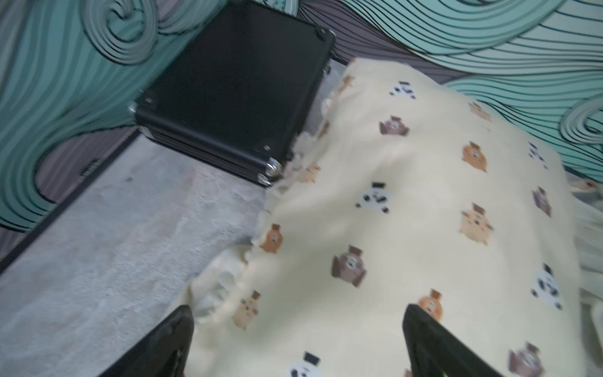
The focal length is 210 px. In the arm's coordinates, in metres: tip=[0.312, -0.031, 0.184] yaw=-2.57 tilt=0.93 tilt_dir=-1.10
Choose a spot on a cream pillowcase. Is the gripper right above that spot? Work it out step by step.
Cream pillowcase: pixel (407, 228)
Where the gripper would land: (283, 305)
Error right in the picture ~ 0.102 m
Error up in the picture ~ 0.055 m
Picture right, in the arm's axes = (cos(yaw), sin(yaw)) = (cos(-2.57), sin(-2.57)) = (-0.841, -0.541)
Picture up, in the arm's axes = (-sin(yaw), cos(yaw)) = (0.541, -0.841)
Move = error right * picture right + error up * picture up = 0.102 * (-0.841, -0.541) + 0.055 * (0.541, -0.841) = (-0.056, -0.101) m
Goal = tip + move = (0.312, -0.031) + (-0.056, -0.101) = (0.256, -0.132) m
Distance to move = sqrt((-0.056)**2 + (-0.101)**2) = 0.115 m
Lined up (within 0.02 m)? 0.115 >= 0.02, so no
